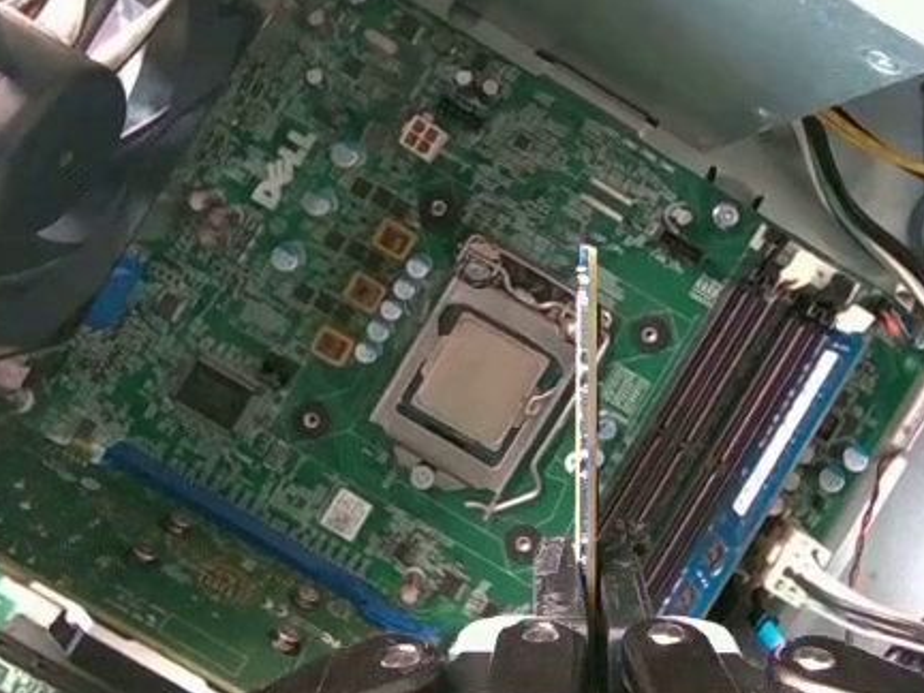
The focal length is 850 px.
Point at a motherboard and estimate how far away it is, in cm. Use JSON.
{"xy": [291, 448], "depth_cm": 25.9}
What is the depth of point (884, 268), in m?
0.267
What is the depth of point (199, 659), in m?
0.188
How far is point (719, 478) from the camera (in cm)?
25.7
